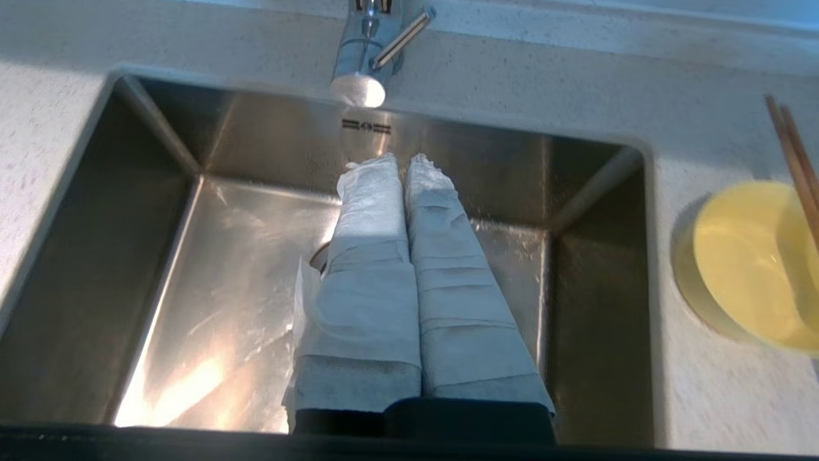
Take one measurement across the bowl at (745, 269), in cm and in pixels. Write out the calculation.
True size: about 11.6 cm
Edge pixels: (745, 182), (745, 340)
Size in pixels = 340 - 182 = 158 px
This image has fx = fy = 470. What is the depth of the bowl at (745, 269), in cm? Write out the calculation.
Distance from the camera = focal length * true size / size in pixels = 470 * 11.6 / 158 = 34.5 cm
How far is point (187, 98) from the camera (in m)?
0.485
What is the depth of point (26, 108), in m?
0.440
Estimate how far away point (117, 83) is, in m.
0.460
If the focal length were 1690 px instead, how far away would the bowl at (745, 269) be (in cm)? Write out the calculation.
Distance from the camera = focal length * true size / size in pixels = 1690 * 11.6 / 158 = 124.1 cm
